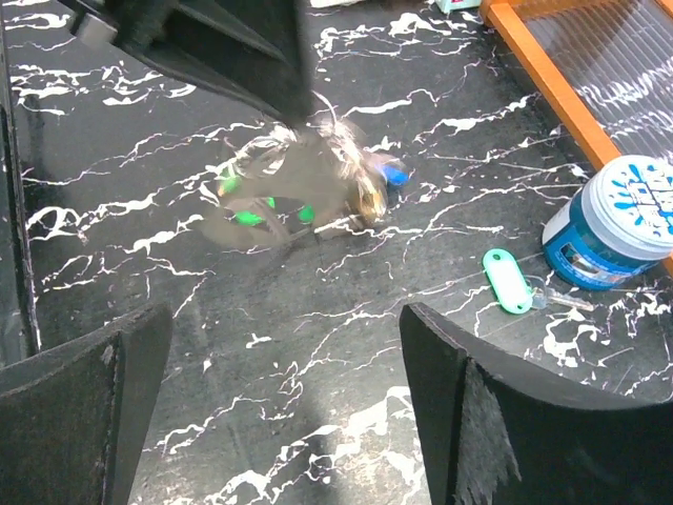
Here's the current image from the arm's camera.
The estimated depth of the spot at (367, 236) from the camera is thirty-three centimetres.
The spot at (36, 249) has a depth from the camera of thirty centimetres.
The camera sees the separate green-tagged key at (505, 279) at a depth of thirty-two centimetres.
